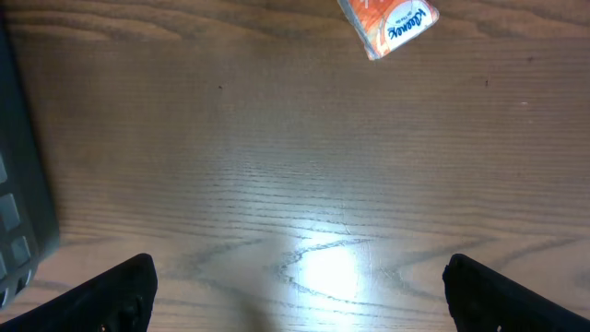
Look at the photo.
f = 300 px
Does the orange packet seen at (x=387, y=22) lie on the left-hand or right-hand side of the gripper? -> right
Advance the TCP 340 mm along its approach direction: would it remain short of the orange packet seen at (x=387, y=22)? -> no
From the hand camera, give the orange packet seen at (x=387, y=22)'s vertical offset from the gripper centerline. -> 71 mm up
